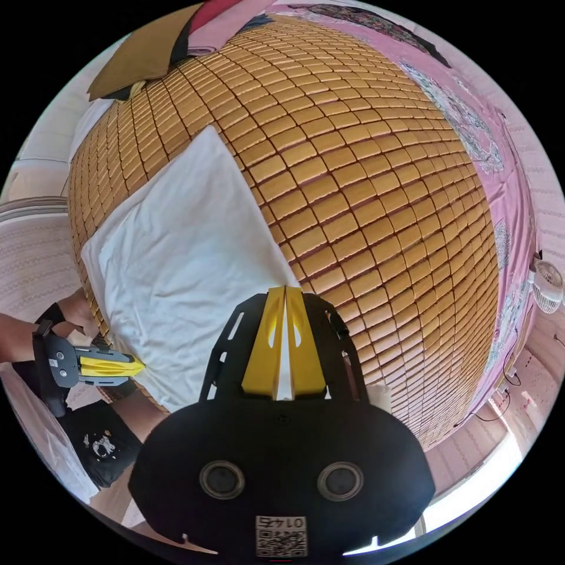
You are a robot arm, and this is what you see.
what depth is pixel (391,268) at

around 7.3 in

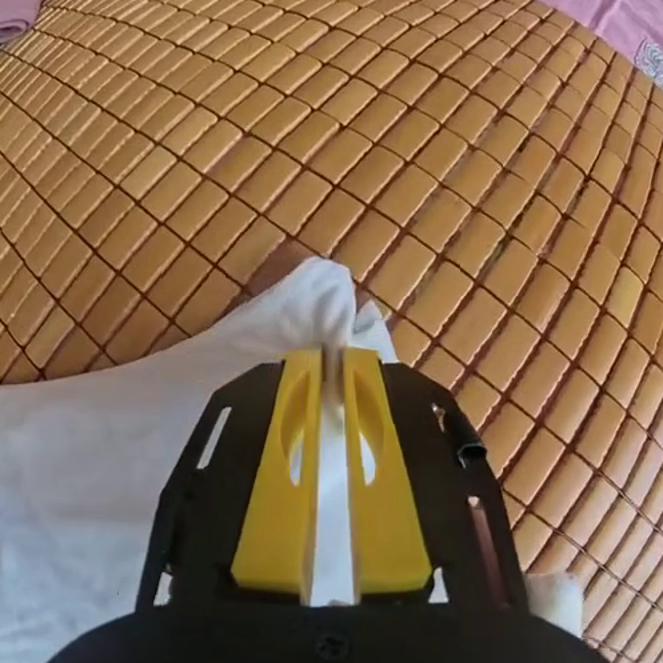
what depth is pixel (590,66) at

around 9.8 in

